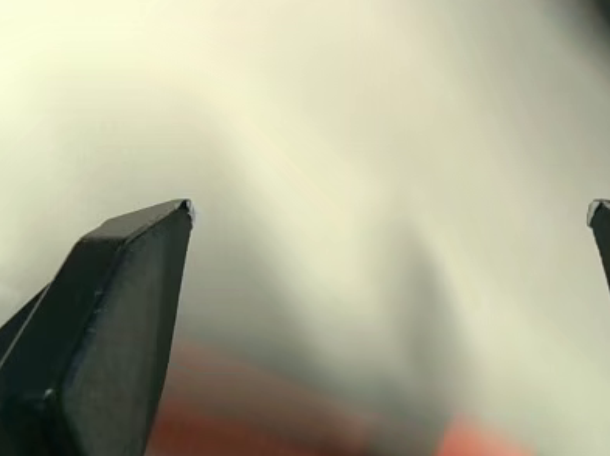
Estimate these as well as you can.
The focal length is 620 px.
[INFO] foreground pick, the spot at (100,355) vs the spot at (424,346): the spot at (100,355)
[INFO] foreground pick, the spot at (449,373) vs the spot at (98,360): the spot at (98,360)
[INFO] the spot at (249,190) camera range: 142 mm
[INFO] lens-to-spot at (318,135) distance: 145 mm
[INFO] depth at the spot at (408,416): 134 mm
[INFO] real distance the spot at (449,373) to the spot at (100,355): 89 mm
